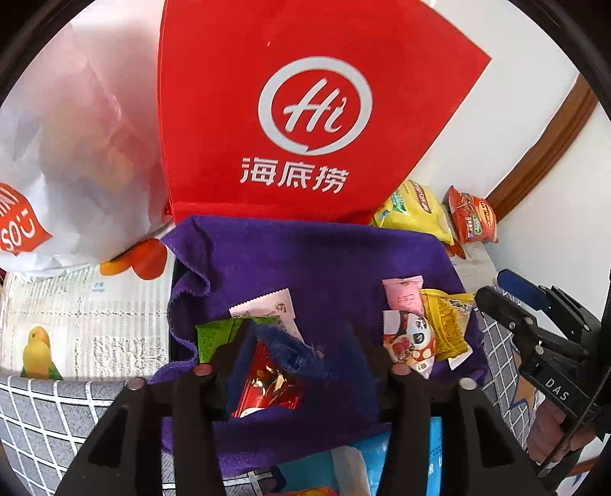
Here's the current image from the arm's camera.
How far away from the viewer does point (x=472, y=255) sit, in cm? The camera is 38.6 cm from point (x=472, y=255).
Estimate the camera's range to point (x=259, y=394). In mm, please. The depth is 130 mm.
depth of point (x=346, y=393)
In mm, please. I'd say 185 mm.
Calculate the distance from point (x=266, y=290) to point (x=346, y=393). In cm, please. That's roughly 12.2 cm.
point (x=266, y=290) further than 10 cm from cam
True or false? True.
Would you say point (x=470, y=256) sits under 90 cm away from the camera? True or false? True.
